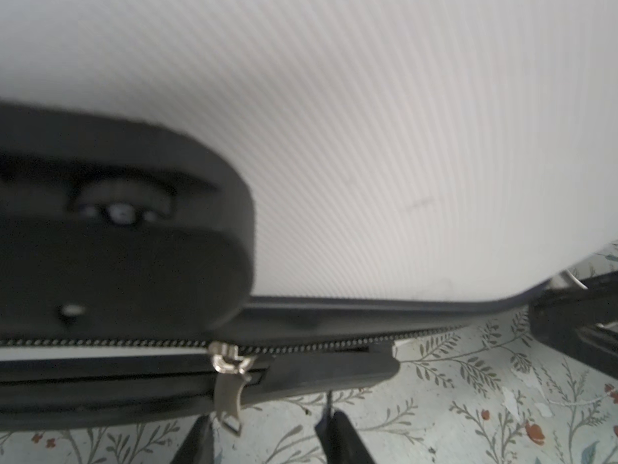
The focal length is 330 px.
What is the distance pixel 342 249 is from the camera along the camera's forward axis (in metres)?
0.064

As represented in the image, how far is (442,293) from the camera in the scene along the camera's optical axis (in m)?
0.088

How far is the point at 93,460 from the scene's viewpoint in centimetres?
13.9

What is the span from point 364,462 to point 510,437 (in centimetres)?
18.8

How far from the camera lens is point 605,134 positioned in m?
0.060

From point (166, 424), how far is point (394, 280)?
14.3 centimetres

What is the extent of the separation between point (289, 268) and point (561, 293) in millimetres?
131

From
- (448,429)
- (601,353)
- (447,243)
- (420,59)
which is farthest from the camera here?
(448,429)

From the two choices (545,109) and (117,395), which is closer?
(545,109)

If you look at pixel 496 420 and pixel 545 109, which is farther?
pixel 496 420

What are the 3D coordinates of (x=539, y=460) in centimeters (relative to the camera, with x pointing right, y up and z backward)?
(13.3, -12.6, -21.1)

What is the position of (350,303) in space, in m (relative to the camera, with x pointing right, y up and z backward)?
(0.009, -0.015, -0.077)

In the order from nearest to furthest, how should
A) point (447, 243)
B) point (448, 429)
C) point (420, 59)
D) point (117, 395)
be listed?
1. point (420, 59)
2. point (447, 243)
3. point (117, 395)
4. point (448, 429)

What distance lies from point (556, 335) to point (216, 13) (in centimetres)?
16.3

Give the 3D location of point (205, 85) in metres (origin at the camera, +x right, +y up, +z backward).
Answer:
(-0.012, 0.016, -0.039)

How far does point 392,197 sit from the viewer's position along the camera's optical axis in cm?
5.7

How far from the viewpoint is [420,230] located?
0.065 metres

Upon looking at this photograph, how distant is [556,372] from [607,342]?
0.438 feet

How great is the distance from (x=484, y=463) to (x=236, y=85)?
0.237 metres

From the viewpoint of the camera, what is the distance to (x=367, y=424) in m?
0.189

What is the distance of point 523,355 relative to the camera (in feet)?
0.824

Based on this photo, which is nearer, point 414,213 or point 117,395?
point 414,213

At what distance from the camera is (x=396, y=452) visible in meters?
0.186
